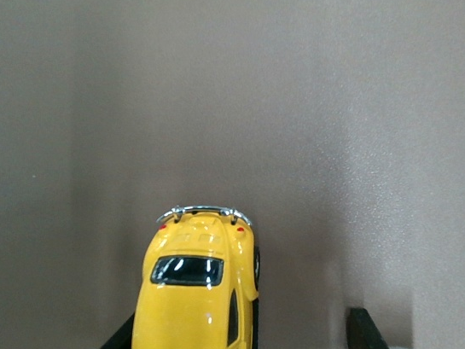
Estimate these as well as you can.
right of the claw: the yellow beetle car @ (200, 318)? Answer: No
